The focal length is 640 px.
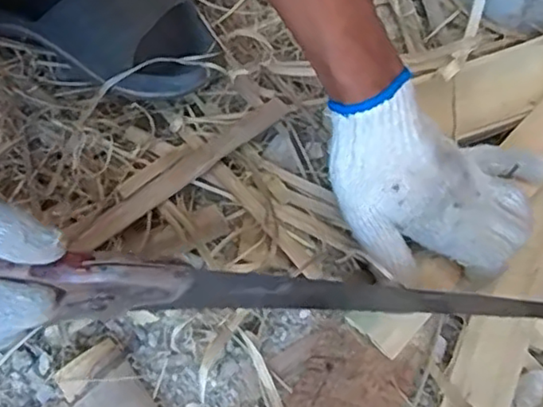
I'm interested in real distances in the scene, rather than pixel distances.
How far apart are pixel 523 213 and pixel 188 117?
0.807 feet

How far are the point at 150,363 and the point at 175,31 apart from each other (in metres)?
0.252

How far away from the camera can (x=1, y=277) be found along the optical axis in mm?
317

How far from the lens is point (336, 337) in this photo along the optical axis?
0.407 m

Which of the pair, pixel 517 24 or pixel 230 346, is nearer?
pixel 230 346

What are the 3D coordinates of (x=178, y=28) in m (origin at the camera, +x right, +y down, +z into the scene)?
(-0.074, -0.138, 0.495)

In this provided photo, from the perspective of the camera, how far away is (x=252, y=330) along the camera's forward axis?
446 millimetres

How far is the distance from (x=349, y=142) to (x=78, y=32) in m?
0.229

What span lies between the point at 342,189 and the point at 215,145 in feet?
0.393

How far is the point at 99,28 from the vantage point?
18.36 inches

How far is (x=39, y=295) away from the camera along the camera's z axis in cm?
32.2

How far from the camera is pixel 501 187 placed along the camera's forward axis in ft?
1.384

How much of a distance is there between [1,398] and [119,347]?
0.281 feet

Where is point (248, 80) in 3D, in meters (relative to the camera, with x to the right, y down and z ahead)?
(-0.019, -0.095, 0.491)

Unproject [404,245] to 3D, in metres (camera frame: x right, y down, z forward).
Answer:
(0.081, 0.026, 0.401)

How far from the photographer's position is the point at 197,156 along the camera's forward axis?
1.526 ft

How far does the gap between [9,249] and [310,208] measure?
232mm

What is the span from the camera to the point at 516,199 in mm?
419

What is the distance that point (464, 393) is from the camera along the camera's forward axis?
16.08 inches

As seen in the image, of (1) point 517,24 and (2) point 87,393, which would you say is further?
(1) point 517,24
